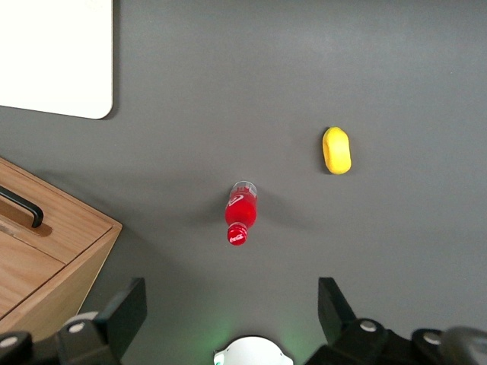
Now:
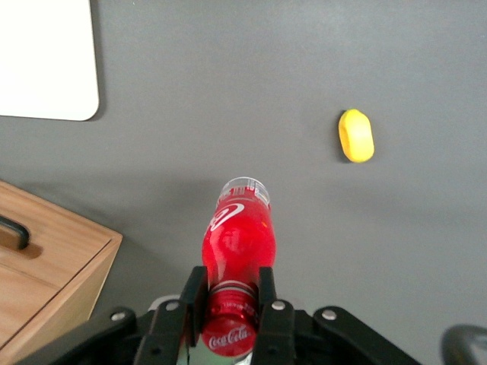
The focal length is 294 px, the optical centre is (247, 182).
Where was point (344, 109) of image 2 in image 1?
[328, 127]
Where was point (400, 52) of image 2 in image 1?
[380, 81]
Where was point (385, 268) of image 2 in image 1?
[358, 272]
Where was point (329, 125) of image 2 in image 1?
[314, 140]
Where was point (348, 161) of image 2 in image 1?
[329, 172]
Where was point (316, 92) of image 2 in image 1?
[304, 109]
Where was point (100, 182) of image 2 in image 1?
[106, 175]
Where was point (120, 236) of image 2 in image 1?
[120, 225]
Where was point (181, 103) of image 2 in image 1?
[185, 110]
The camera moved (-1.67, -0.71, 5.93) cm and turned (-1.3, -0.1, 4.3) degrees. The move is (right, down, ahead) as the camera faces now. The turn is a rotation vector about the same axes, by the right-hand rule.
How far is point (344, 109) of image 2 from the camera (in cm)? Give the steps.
Same point in image 1: (328, 127)
Lens distortion: small
Without the rotation = (328, 127) rotated by (1.3, 0.1, -4.3) degrees = (324, 114)
Shift in x = 324 - 344 = -20 px
Pixels from centre = 324 - 247 = 77 px
Depth = (focal length * move right - pixels from centre * move ahead) / shift = (294 * (-1.67) - 77 * 5.93) / (-20) = (-490.98 - 456.61) / (-20) = -947.59 / (-20) = 47.4 cm
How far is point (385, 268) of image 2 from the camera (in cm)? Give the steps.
Same point in image 1: (358, 272)
Lens distortion: small
Without the rotation = (358, 272) rotated by (1.3, 0.1, -4.3) degrees = (364, 256)
Shift in x = 364 - 385 = -21 px
Pixels from centre = 364 - 247 = 117 px
Depth = (focal length * move right - pixels from centre * move ahead) / shift = (294 * (-1.67) - 117 * 5.93) / (-21) = (-490.98 - 693.81) / (-21) = -1184.79 / (-21) = 56.4 cm
